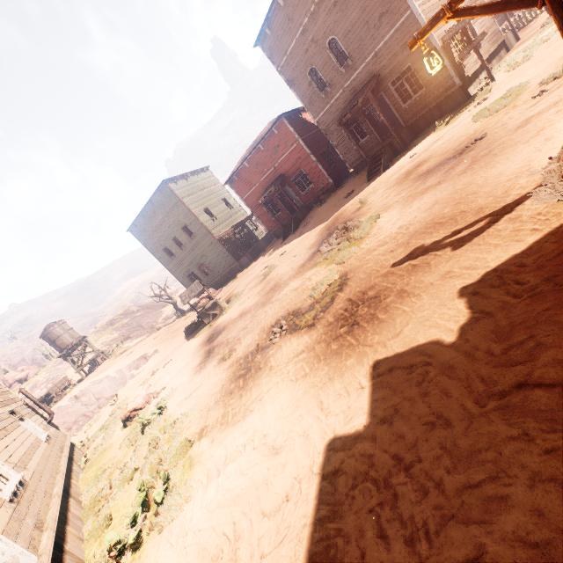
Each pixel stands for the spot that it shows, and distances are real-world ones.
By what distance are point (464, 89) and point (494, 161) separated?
10.9m

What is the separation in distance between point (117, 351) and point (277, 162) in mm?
26964

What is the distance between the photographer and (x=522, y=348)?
2672 mm

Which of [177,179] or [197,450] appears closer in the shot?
[197,450]

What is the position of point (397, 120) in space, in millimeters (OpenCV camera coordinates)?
(9830, -13643, 23922)

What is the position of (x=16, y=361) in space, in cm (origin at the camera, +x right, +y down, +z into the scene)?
(-5874, 1763, 6234)

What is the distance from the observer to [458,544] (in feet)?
6.25

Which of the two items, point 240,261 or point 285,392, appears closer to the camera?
point 285,392

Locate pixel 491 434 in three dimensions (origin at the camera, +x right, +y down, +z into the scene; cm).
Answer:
(171, 125, 230)

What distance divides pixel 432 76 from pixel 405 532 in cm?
629

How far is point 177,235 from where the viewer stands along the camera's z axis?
29078mm

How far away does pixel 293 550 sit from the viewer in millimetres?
2668

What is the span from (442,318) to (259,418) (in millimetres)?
3381

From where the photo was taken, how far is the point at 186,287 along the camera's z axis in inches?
1275

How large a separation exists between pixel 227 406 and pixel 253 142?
76.5 feet

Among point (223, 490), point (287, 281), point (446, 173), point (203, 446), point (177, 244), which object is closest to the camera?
point (223, 490)

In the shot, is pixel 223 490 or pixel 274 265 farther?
pixel 274 265

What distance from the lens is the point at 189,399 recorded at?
829 centimetres

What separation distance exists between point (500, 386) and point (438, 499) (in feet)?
3.60

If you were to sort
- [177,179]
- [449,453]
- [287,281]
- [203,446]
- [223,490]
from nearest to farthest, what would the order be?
[449,453]
[223,490]
[203,446]
[287,281]
[177,179]

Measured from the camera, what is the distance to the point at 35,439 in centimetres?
901

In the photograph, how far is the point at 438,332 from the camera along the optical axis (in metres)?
3.58

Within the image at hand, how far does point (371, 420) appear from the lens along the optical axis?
3.20 m
